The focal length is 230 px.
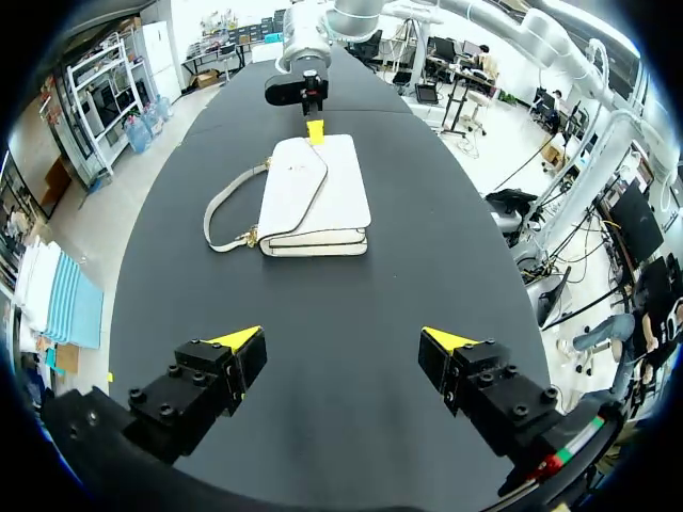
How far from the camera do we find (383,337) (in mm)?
246

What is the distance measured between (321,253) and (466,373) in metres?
0.234

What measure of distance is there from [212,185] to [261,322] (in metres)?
0.285

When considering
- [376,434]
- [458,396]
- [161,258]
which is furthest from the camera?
[161,258]

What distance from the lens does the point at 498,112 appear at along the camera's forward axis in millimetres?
2936

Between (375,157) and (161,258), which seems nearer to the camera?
(161,258)

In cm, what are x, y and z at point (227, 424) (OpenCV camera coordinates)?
(-13.0, 19.5, 17.9)

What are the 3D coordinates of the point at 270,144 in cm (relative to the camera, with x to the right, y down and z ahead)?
(-15.3, -23.6, 43.1)

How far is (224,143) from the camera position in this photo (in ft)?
1.448

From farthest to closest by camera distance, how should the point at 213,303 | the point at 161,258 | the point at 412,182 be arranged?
the point at 412,182 → the point at 161,258 → the point at 213,303

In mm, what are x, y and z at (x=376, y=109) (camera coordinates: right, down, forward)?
(99, -413, 545)

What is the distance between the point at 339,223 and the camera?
0.252 metres

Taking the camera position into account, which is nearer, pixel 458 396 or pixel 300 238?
pixel 458 396

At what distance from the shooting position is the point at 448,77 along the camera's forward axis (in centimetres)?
310.9

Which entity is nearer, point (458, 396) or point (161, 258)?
point (458, 396)

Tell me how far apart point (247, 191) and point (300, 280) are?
195 millimetres

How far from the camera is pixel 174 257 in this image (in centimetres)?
28.4

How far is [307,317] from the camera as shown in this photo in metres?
0.255

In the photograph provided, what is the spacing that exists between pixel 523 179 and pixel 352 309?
8.756 ft

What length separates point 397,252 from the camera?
305 millimetres

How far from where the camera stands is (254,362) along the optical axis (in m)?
0.090

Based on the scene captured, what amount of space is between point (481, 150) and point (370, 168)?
2358 mm

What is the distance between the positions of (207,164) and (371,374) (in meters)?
0.492
